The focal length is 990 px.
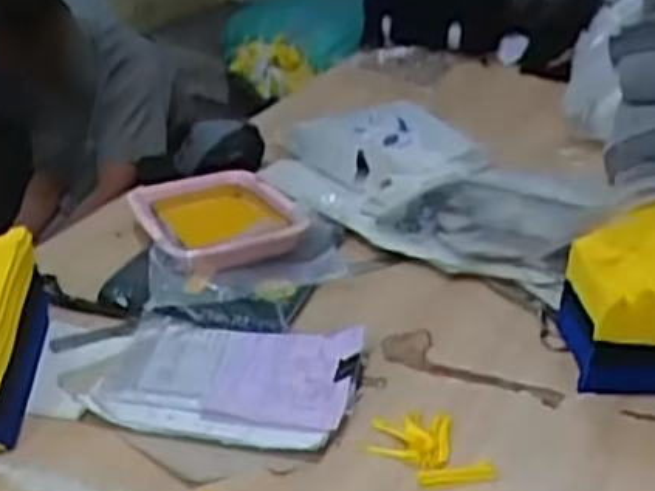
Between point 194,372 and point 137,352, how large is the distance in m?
0.088

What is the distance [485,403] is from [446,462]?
0.419ft

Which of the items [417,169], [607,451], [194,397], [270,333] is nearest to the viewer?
[607,451]

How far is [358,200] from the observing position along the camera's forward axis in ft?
5.189

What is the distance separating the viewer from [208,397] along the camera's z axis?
1148 millimetres

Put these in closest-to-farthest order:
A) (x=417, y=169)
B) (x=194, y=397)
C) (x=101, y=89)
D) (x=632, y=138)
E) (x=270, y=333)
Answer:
(x=194, y=397) < (x=270, y=333) < (x=632, y=138) < (x=417, y=169) < (x=101, y=89)

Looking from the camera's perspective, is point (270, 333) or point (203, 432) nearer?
point (203, 432)

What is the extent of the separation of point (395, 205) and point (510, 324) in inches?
13.47

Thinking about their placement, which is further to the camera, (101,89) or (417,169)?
(101,89)

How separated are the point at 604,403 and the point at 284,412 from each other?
35.1cm

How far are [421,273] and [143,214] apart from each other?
422 mm

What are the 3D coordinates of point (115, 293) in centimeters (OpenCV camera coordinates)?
(-29.1, 6.6, 134.8)

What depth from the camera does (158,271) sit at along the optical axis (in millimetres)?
1357

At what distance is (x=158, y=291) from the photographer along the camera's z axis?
1328mm

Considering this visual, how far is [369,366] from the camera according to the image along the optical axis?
4.013 feet

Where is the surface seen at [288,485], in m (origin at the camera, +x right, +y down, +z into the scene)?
(-0.040, 0.244, 1.005)

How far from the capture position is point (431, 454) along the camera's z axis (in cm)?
102.7

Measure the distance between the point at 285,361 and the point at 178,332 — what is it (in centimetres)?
14.6

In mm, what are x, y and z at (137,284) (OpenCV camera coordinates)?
(-262, 53, 1354)

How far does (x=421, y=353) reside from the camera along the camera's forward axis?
48.52 inches

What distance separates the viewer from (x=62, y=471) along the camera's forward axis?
3.430 feet

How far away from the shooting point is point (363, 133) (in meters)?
1.778
